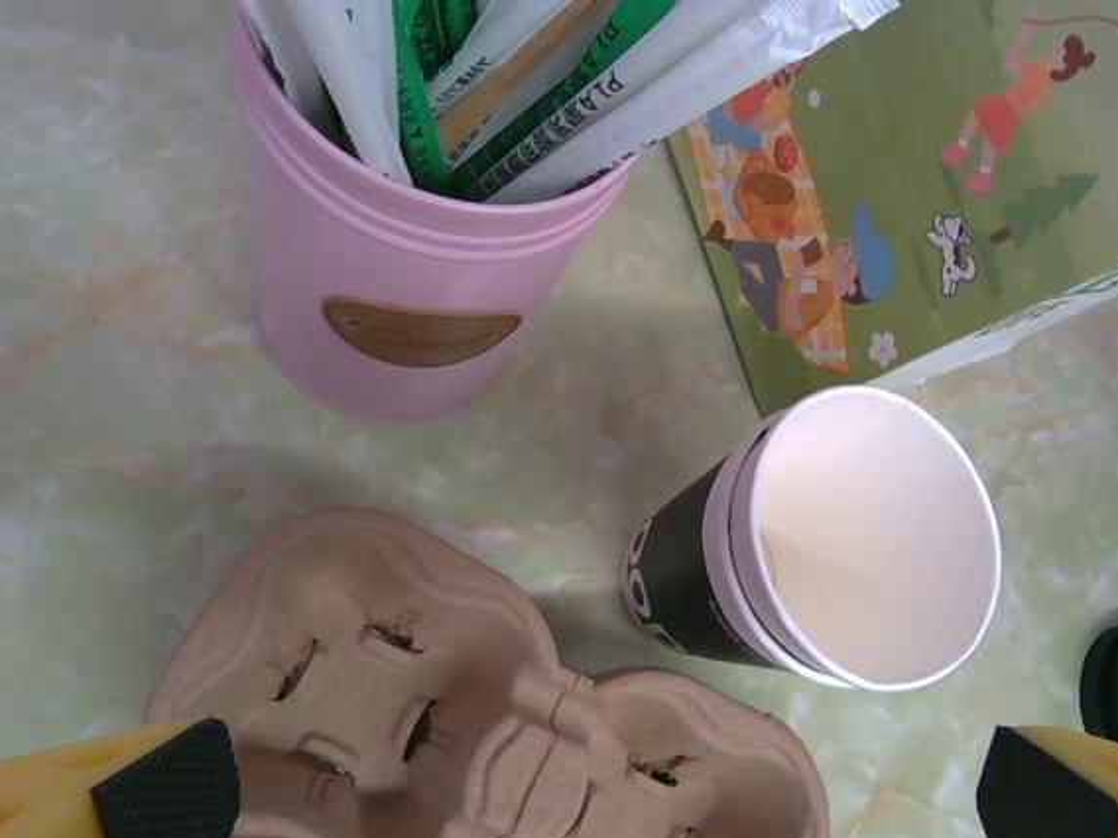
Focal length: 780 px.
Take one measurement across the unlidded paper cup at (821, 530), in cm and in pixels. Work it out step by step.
Real size ≈ 8.5 cm
Edge pixels: (793, 669), (851, 387)
Size in pixels = sqrt((851 - 793)^2 + (669 - 387)^2) = 288 px
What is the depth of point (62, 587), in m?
0.255
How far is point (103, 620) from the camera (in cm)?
25.7
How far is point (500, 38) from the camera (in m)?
0.182
